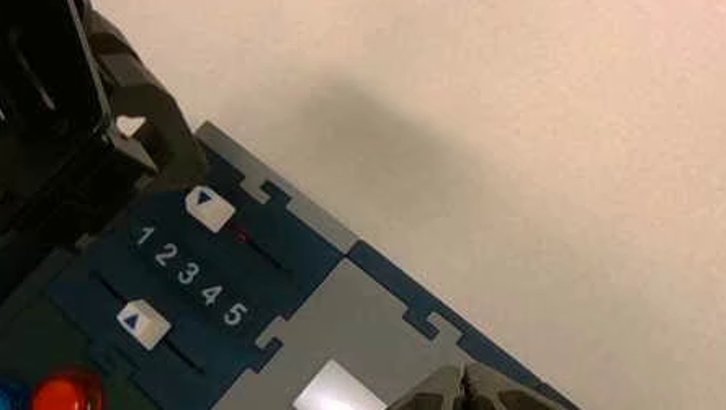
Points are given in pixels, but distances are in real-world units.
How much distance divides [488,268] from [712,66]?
182 mm

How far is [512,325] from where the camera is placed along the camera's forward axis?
0.363m

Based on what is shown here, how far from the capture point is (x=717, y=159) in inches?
14.87

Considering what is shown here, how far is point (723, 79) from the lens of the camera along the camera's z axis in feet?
1.298

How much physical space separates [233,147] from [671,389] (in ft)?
0.811

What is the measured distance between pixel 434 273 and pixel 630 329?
0.109 m

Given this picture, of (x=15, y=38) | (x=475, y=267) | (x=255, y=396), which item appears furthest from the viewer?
(x=475, y=267)

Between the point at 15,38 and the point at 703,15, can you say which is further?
the point at 703,15

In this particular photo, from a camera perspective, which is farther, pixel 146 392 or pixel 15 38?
pixel 146 392

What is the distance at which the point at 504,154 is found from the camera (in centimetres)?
40.3

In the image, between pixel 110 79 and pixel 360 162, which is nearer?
pixel 110 79

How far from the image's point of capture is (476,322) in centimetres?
36.7

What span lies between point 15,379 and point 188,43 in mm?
249

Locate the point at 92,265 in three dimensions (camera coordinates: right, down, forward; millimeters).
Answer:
(-121, 28, 323)

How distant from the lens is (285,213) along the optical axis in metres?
0.315

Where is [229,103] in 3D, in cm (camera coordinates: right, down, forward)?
(-8.2, -6.2, 45.1)

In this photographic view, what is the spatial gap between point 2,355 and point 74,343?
0.111 feet

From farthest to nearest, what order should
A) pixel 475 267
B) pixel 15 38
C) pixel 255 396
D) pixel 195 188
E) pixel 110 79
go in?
pixel 475 267, pixel 195 188, pixel 255 396, pixel 110 79, pixel 15 38

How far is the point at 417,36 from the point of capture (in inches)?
17.55

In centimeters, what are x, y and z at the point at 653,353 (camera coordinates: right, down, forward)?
(15.0, 7.7, 34.3)

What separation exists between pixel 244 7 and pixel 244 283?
0.240 m

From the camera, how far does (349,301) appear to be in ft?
0.966

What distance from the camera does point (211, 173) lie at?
1.081 ft
